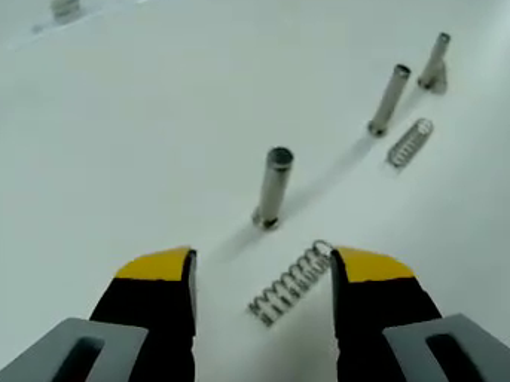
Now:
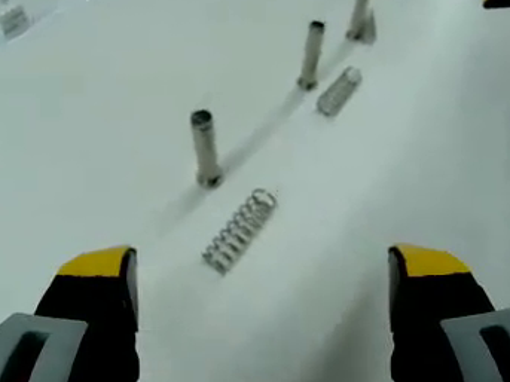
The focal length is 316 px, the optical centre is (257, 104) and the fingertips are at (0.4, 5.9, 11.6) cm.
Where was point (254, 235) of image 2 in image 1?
[309, 290]
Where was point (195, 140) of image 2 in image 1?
[266, 179]
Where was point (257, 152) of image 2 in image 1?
[322, 198]
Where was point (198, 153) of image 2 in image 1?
[263, 192]
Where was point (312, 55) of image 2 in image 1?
[391, 101]
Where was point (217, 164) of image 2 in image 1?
[280, 206]
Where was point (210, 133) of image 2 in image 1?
[286, 174]
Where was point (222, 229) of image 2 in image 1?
[275, 280]
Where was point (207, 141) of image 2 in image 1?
[280, 183]
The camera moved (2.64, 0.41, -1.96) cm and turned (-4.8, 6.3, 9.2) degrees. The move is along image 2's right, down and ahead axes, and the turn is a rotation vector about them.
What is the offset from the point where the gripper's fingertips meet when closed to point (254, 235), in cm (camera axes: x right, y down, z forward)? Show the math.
In image 1: (309, 290)
Lens distortion: too large to triangulate
Depth ≈ 17.1 cm
Right of the camera ≈ -0.2 cm
Down from the camera ≈ 7.6 cm
From the fingertips = (right, down, depth) - fingertips = (-0.2, 7.6, 17.1) - (0.4, 5.9, 11.6) = (-0.6, 1.7, 5.5) cm
Would the fingertips close on that exact spot? no
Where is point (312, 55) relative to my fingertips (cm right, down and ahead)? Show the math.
In image 1: (391, 101)
Lens distortion: too large to triangulate
Depth ≈ 23.4 cm
Right of the camera = (x - centre x) · depth / focal length = (312 - 257) · 23.4 / 316 = 4.1 cm
Down from the camera = (y - centre y) · depth / focal length = (55 - 104) · 23.4 / 316 = -3.6 cm
From the fingertips = (right, down, depth) - fingertips = (4.1, -3.6, 23.4) - (0.4, 5.9, 11.6) = (3.7, -9.5, 11.8) cm
Would the fingertips close on that exact spot? no
